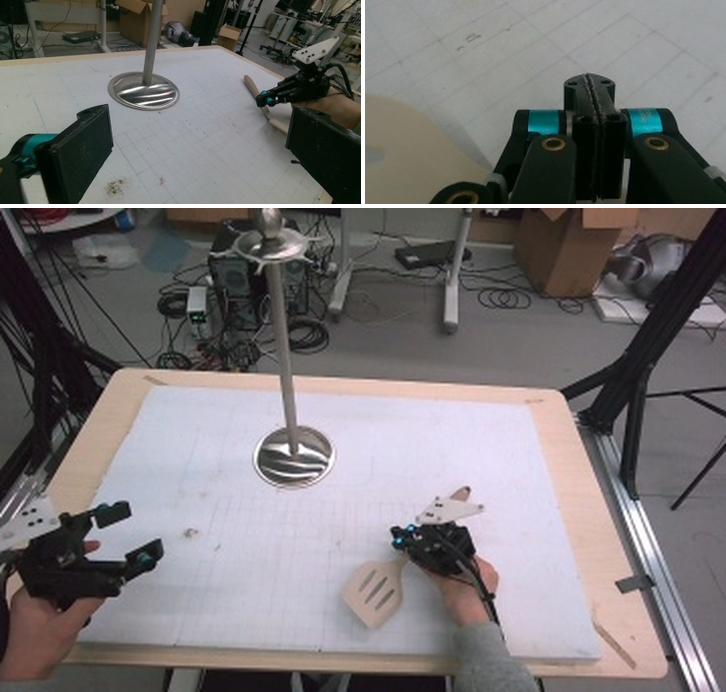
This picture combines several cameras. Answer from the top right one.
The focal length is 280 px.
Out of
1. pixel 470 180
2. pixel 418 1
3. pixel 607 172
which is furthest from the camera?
pixel 418 1

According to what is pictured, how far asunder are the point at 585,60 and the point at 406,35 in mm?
106

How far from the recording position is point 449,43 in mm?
160

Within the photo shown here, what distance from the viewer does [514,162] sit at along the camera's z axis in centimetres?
7.6

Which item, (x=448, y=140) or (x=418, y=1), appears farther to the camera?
(x=418, y=1)

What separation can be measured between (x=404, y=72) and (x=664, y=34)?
0.142 metres

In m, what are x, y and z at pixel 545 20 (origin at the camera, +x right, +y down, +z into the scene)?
(0.000, -0.048, 0.164)

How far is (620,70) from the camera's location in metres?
0.140

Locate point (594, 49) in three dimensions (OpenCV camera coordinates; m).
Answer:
(0.026, -0.028, 0.149)

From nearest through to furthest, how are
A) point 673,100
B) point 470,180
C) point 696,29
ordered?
point 470,180, point 673,100, point 696,29

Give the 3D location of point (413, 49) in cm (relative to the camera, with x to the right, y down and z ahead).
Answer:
(-7.4, -3.0, 15.9)

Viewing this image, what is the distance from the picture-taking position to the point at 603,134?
0.253 ft

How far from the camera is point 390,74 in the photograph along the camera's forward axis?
0.151 meters

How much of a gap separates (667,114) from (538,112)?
0.123 feet

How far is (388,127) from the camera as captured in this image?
0.116 metres

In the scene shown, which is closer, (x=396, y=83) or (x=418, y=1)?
(x=396, y=83)

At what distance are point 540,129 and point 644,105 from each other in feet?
0.205

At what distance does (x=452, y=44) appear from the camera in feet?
0.522

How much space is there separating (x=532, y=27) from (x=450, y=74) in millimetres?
52

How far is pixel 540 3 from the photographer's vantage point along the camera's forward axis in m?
0.172

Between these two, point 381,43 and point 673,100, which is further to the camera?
point 381,43

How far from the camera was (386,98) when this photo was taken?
0.461ft

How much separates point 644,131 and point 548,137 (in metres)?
0.028
